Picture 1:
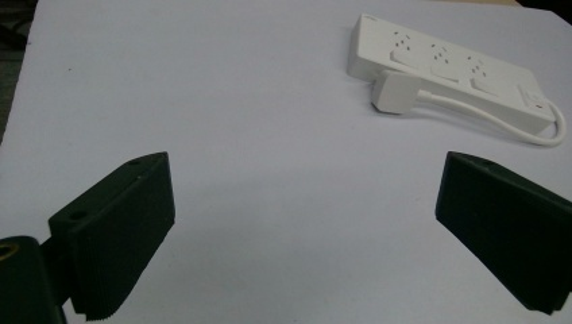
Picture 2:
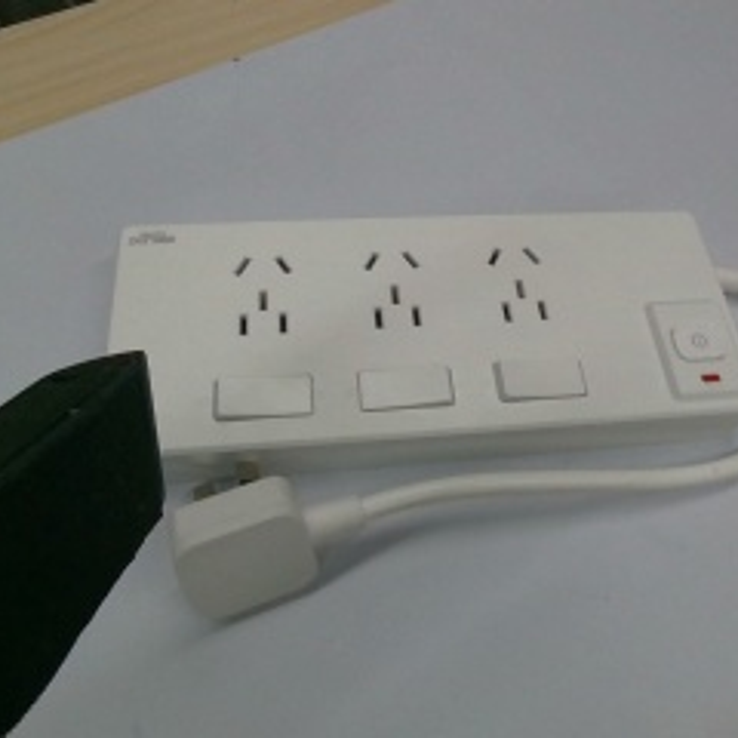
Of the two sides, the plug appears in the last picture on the left.
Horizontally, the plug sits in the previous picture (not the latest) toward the right.
